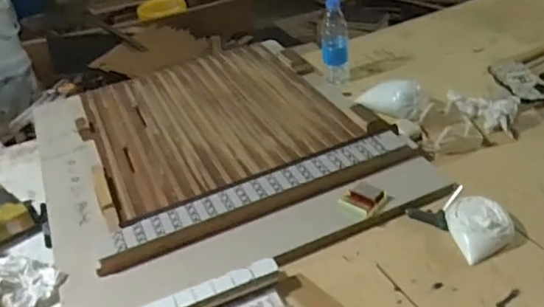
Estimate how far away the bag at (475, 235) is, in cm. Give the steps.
Edges: (460, 197), (494, 253)
Physical span ≈ 10.7 cm
Apparent span = √((494 − 460)² + (253 − 197)²) = 66 px
Focal length ≈ 530 px
Depth = focal length × physical span ÷ apparent span = 530 × 10.7 ÷ 66 = 85.9 cm
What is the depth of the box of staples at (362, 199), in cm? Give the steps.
Edges: (348, 189), (381, 207)
Physical span ≈ 6.4 cm
Apparent span = √((381 − 348)² + (207 − 189)²) = 38 px
Depth = focal length × physical span ÷ apparent span = 530 × 6.4 ÷ 38 = 89.3 cm
